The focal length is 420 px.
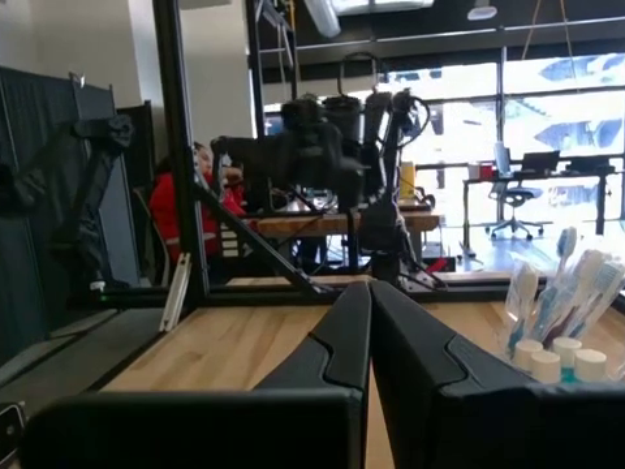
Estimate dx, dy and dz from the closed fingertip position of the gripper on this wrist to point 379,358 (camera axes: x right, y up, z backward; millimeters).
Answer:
(-2, -9, 16)

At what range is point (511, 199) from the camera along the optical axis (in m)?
3.856

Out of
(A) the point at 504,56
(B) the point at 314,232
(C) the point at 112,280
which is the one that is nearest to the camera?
(C) the point at 112,280

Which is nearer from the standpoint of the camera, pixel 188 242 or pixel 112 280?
pixel 188 242

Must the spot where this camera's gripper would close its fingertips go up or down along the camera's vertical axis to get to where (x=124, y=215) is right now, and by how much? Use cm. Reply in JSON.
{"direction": "up", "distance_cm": 17.5}

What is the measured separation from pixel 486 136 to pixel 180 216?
4.120m

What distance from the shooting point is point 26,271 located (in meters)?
2.749

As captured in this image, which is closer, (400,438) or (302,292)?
(400,438)

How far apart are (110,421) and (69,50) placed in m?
3.985

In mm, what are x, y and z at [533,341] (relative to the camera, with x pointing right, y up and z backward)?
(198, -96, -369)

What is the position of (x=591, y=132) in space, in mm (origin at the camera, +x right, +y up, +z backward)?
(2773, 1016, -4033)

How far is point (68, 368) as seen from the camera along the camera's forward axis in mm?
2500

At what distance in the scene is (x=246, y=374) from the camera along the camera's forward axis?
55.2cm

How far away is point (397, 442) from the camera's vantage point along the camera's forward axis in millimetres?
81

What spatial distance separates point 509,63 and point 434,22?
0.864m

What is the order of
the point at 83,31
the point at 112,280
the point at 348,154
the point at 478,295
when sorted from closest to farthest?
the point at 348,154 → the point at 478,295 → the point at 112,280 → the point at 83,31

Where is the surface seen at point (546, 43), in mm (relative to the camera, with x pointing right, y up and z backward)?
(2305, 1882, -4022)

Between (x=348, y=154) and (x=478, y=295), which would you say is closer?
(x=348, y=154)

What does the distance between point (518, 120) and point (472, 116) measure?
0.469m

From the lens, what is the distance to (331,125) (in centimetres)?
50.5

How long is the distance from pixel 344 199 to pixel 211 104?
3.359 metres

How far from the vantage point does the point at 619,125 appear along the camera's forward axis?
3.970m

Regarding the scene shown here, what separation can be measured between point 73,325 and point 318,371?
3.552 m

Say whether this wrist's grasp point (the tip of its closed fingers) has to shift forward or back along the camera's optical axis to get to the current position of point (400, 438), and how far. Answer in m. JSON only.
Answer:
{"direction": "back", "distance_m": 0.029}

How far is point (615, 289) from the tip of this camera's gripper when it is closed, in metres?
0.325

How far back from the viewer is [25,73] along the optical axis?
2.797 m

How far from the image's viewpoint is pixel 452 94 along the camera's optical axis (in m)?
4.288
